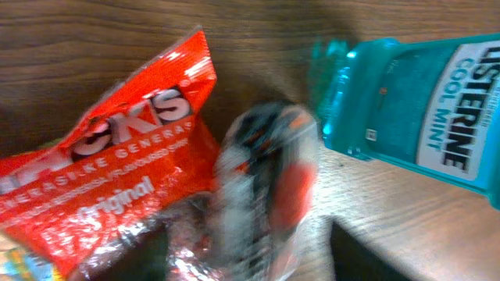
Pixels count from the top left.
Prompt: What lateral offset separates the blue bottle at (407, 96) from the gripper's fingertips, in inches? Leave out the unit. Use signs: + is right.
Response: 3.2

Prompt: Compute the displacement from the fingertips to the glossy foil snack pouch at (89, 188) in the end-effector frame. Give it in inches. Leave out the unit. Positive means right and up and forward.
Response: [-2.6, 0.4, 0.5]

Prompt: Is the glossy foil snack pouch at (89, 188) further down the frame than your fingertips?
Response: no

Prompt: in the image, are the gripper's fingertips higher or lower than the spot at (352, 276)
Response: higher

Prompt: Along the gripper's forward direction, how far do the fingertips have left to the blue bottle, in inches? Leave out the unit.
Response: 2.1

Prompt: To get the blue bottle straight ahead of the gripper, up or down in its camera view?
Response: up

